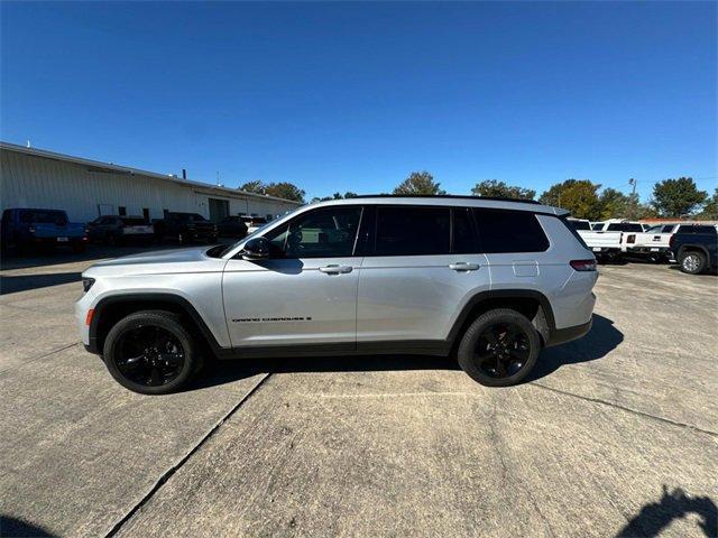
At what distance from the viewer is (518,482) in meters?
2.27

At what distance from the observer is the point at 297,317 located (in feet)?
10.5

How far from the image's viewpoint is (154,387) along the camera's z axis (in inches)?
129

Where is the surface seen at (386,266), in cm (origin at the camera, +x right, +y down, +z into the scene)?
(25, -3, 320)

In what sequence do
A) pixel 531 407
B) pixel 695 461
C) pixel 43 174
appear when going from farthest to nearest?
pixel 43 174 > pixel 531 407 > pixel 695 461

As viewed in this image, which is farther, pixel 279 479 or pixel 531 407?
pixel 531 407

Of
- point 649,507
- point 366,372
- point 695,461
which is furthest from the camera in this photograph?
point 366,372

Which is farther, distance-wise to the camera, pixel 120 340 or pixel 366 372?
pixel 366 372

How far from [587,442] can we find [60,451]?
3928mm

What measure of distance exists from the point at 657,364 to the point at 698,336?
1.78 m

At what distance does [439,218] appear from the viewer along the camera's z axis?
3.42m

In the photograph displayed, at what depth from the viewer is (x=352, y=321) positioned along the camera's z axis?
327 cm

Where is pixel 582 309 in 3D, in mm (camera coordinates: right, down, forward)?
(2266, 415, 3525)

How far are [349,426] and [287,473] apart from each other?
2.09ft

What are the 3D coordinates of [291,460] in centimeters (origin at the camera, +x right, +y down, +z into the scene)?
(-48, 135, 246)

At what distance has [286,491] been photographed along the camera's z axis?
2.19 meters

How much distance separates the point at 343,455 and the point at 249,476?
2.12 ft

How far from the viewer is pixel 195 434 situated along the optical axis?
2711mm

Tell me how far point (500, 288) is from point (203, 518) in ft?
9.46

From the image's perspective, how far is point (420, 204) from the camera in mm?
3438

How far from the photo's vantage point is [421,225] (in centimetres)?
339

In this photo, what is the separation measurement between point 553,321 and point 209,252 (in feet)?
11.5

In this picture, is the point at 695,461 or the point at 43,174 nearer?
the point at 695,461
